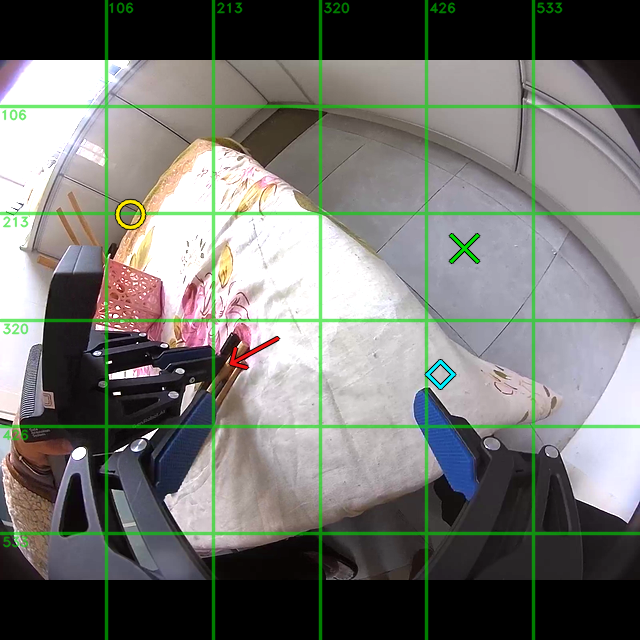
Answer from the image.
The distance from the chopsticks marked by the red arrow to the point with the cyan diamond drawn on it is 0.16 m.
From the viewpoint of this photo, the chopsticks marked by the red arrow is 0.20 m away.
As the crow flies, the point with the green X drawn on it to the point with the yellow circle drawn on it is 1.31 m.
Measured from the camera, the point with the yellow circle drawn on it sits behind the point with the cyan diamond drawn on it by 0.72 m.
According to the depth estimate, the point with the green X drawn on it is 0.41 m from the camera.
